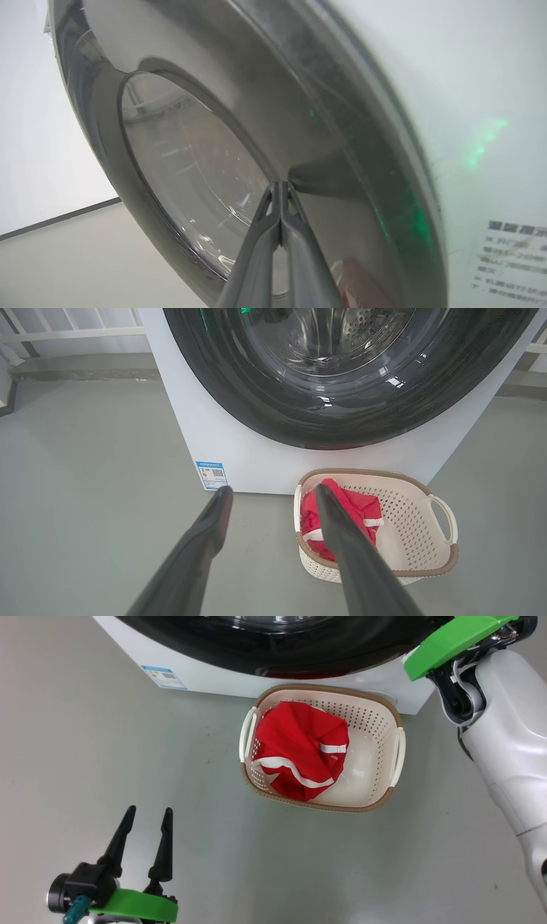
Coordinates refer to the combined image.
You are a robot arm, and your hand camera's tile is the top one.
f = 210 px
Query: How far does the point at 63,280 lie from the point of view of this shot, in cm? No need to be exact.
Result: 78 centimetres
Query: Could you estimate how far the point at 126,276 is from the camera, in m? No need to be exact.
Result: 0.79 metres
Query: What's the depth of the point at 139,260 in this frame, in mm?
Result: 842 millimetres
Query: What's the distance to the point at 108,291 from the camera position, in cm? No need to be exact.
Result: 74 centimetres
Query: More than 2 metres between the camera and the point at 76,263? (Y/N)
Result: N
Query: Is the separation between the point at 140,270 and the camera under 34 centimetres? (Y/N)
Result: N
